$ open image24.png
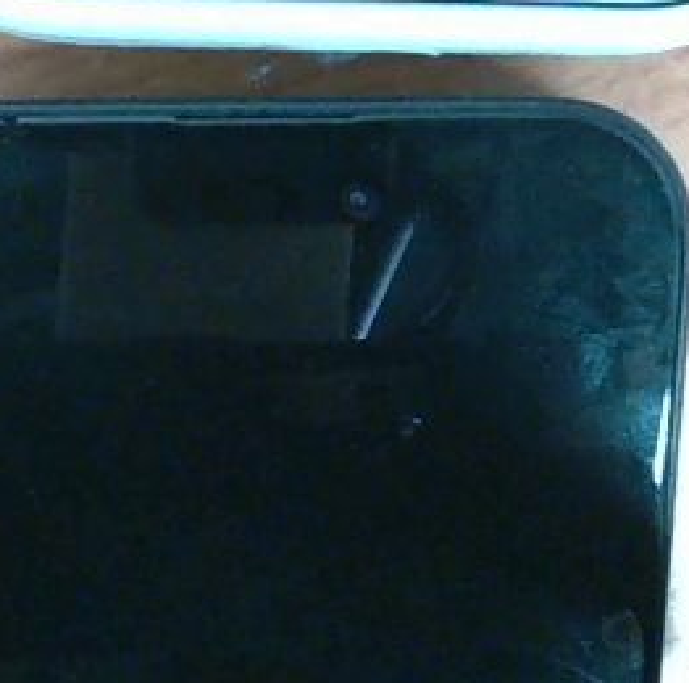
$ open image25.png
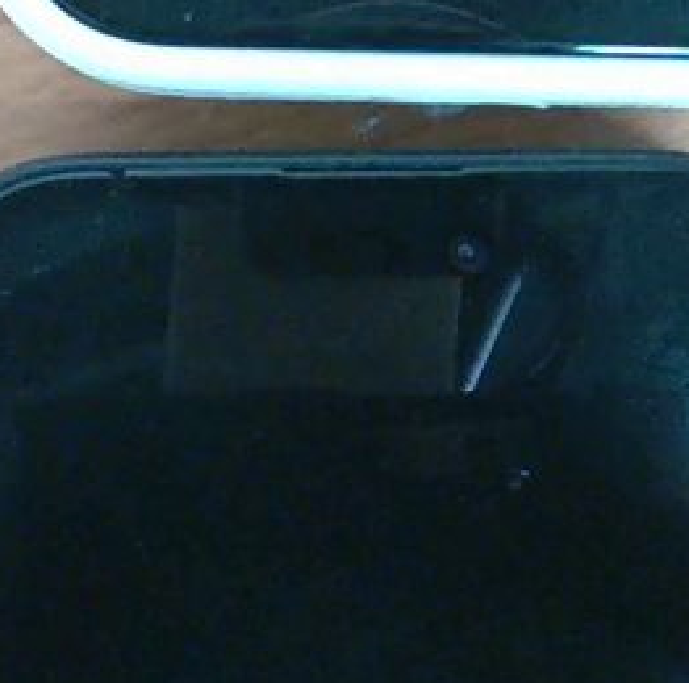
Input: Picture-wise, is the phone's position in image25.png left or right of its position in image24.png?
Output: right
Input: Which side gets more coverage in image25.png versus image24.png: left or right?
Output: left
